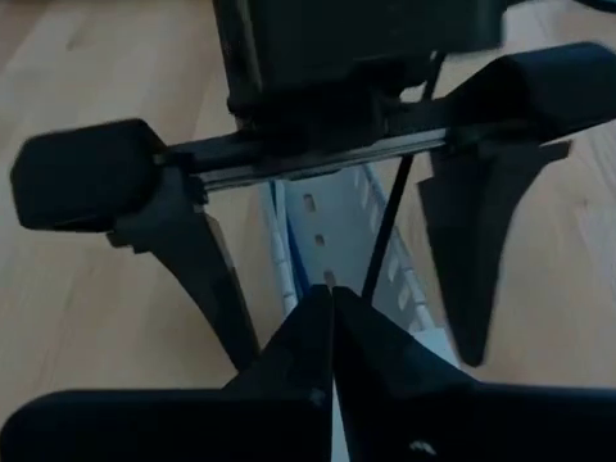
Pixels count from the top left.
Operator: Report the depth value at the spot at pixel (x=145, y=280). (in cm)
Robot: 21.2 cm
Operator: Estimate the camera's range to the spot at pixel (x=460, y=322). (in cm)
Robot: 15.6 cm
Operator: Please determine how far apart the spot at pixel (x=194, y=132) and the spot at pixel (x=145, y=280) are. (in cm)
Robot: 10.9 cm
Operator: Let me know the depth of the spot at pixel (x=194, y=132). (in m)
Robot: 0.274 m
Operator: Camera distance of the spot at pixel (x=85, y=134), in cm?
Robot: 11.9 cm
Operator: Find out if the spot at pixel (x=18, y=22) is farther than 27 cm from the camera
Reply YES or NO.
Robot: YES
